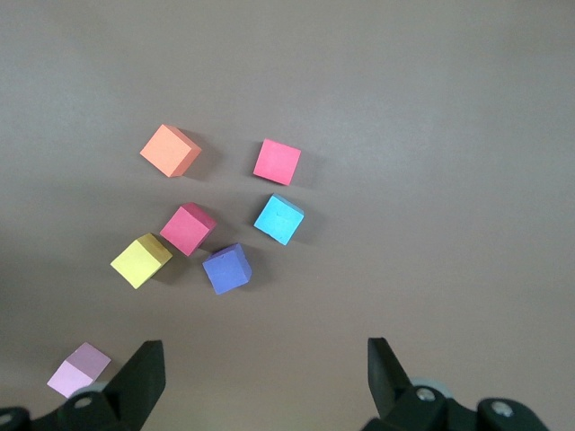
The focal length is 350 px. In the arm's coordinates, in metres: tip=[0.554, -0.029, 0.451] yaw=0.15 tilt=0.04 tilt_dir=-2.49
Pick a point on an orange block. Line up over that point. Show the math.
Orange block: pixel (171, 150)
Going straight down, the gripper lands at: (290, 220)
Error right in the picture: about -0.183 m
Error up in the picture: about 0.112 m
Picture right, in the arm's axes = (cos(yaw), sin(yaw)) = (cos(0.15), sin(0.15)) = (0.989, 0.149)
Picture up, in the arm's axes = (-sin(yaw), cos(yaw)) = (-0.149, 0.989)
Move = error right * picture right + error up * picture up = -0.183 * (0.989, 0.149) + 0.112 * (-0.149, 0.989) = (-0.198, 0.084) m
New position = tip + move = (0.554, -0.029) + (-0.198, 0.084) = (0.356, 0.055) m
Length of the move = sqrt((-0.198)^2 + 0.084^2) = 0.215 m
Lined up already (within 0.02 m)? 0.215 >= 0.02, so no
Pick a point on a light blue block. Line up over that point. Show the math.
Light blue block: pixel (280, 217)
Going straight down, the gripper lands at: (290, 220)
Error right in the picture: about -0.015 m
Error up in the picture: about 0.004 m
Picture right, in the arm's axes = (cos(yaw), sin(yaw)) = (cos(0.15), sin(0.15)) = (0.989, 0.149)
Picture up, in the arm's axes = (-sin(yaw), cos(yaw)) = (-0.149, 0.989)
Move = error right * picture right + error up * picture up = -0.015 * (0.989, 0.149) + 0.004 * (-0.149, 0.989) = (-0.015, 0.002) m
New position = tip + move = (0.554, -0.029) + (-0.015, 0.002) = (0.539, -0.027) m
Length of the move = sqrt((-0.015)^2 + 0.002^2) = 0.015 m
Lined up already (within 0.02 m)? 0.015 < 0.02, so yes
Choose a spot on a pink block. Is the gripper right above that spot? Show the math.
Pink block: pixel (190, 224)
Going straight down, the gripper lands at: (290, 220)
Error right in the picture: about -0.161 m
Error up in the picture: about -0.007 m
Picture right, in the arm's axes = (cos(yaw), sin(yaw)) = (cos(0.15), sin(0.15)) = (0.989, 0.149)
Picture up, in the arm's axes = (-sin(yaw), cos(yaw)) = (-0.149, 0.989)
Move = error right * picture right + error up * picture up = -0.161 * (0.989, 0.149) + (-0.007) * (-0.149, 0.989) = (-0.158, -0.031) m
New position = tip + move = (0.554, -0.029) + (-0.158, -0.031) = (0.396, -0.060) m
Length of the move = sqrt((-0.158)^2 + (-0.031)^2) = 0.161 m
Lined up (within 0.02 m)? 0.161 >= 0.02, so no
